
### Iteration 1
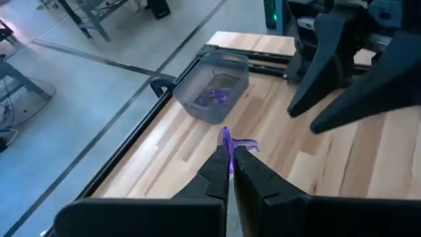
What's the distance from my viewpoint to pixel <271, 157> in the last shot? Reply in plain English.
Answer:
The estimated depth of pixel <271, 157> in the last shot from the camera is 1.5 ft.
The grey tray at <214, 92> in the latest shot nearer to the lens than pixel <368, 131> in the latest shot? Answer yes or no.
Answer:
No.

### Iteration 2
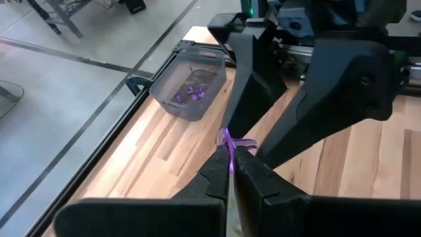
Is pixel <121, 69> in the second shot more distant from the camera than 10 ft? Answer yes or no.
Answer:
No.

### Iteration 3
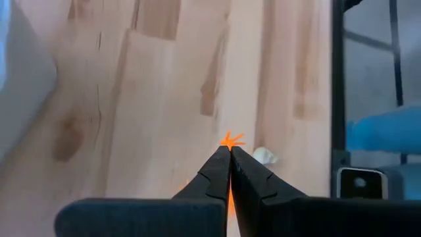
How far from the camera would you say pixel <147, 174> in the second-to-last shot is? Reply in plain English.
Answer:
Seen from the camera, pixel <147, 174> in the second-to-last shot lies at a depth of 1.6 ft.
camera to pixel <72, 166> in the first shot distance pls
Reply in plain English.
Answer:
The picture puts pixel <72, 166> in the first shot at a depth of 6.0 ft.

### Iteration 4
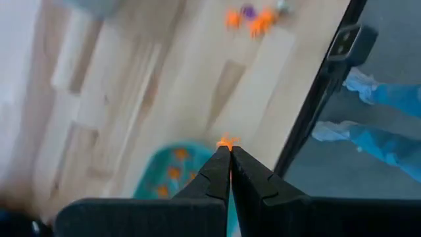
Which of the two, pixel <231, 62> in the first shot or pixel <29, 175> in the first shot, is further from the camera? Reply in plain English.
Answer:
Between pixel <231, 62> in the first shot and pixel <29, 175> in the first shot, the greater distance from the camera belongs to pixel <29, 175> in the first shot.

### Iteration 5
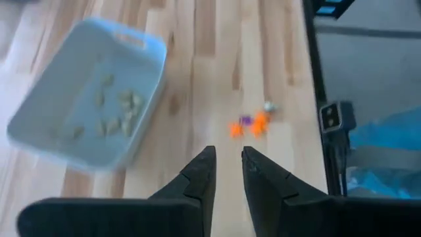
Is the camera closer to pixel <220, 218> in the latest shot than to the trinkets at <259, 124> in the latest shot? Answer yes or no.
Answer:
Yes.
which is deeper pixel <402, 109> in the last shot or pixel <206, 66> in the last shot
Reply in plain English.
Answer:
Between pixel <402, 109> in the last shot and pixel <206, 66> in the last shot, the one lying at greater depth is pixel <402, 109> in the last shot.
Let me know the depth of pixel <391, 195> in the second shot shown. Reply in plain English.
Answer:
Pixel <391, 195> in the second shot shown is at a depth of 1.2 ft.
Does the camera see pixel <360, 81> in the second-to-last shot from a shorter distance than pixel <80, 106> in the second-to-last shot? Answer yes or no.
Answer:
No.
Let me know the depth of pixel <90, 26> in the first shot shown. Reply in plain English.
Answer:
Pixel <90, 26> in the first shot shown is at a depth of 10.9 ft.
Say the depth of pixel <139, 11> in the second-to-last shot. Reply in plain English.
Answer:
Pixel <139, 11> in the second-to-last shot lies at roughly 1.0 ft from the camera.
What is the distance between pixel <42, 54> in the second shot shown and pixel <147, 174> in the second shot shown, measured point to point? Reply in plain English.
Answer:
As the crow flies, pixel <42, 54> in the second shot shown to pixel <147, 174> in the second shot shown is 11.5 ft.
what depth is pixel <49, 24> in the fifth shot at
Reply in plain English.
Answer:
The estimated depth of pixel <49, 24> in the fifth shot from the camera is 1.3 ft.
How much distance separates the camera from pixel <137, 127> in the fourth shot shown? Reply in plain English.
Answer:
The depth at pixel <137, 127> in the fourth shot shown is 1.1 ft.
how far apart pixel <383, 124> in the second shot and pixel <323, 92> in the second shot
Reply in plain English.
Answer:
Measured in 3D, the distance from pixel <383, 124> in the second shot to pixel <323, 92> in the second shot is 1.5 ft.
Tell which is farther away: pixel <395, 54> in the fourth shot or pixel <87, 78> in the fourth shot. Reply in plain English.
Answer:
Out of pixel <395, 54> in the fourth shot and pixel <87, 78> in the fourth shot, the one further from the camera is pixel <395, 54> in the fourth shot.
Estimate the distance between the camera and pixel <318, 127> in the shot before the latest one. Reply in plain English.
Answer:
The distance from the camera to pixel <318, 127> in the shot before the latest one is 3.8 ft.
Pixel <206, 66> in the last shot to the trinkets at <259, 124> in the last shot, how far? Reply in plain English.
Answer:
Measured point to point, pixel <206, 66> in the last shot and the trinkets at <259, 124> in the last shot are 0.5 ft apart.
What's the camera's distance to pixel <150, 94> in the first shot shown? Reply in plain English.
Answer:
The picture puts pixel <150, 94> in the first shot shown at a depth of 7.0 ft.
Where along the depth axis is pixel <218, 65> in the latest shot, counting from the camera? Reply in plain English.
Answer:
The z-distance from the camera to pixel <218, 65> in the latest shot is 1.3 ft.
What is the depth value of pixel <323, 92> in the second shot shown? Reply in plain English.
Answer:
The depth of pixel <323, 92> in the second shot shown is 0.3 ft.
